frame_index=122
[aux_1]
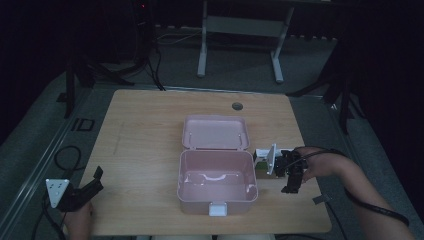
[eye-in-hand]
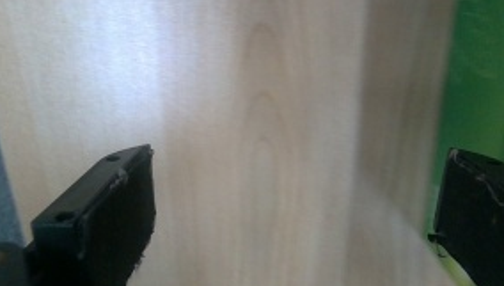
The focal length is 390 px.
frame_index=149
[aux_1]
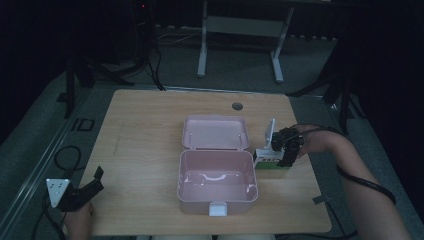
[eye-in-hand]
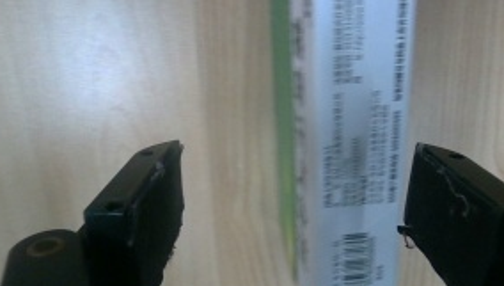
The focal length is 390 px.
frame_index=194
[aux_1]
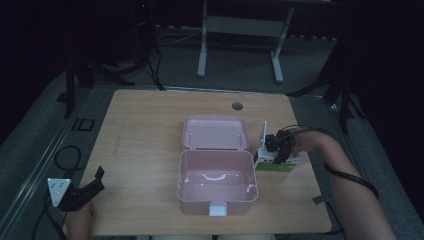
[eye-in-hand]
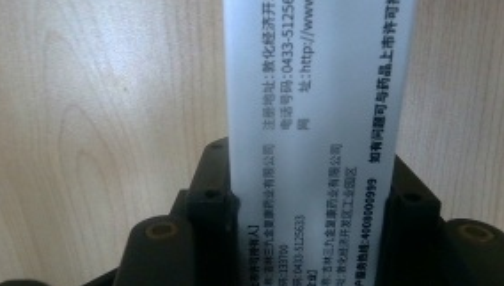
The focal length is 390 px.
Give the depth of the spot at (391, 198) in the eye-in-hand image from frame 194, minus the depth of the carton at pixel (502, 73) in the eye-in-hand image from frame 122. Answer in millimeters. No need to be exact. -56 mm
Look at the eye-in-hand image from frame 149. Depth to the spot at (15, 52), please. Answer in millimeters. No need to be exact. 189 mm
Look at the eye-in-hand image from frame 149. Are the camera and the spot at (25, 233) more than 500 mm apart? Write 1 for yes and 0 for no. 0
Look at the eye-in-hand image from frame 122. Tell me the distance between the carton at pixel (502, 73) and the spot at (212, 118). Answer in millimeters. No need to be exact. 117 mm
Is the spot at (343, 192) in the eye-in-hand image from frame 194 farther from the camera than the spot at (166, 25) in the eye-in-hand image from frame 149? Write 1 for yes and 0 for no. 0
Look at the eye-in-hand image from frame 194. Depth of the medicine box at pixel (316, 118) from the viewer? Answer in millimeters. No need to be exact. 66 mm
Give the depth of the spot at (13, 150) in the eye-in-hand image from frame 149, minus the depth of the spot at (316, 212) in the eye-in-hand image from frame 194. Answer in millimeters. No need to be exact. 130 mm
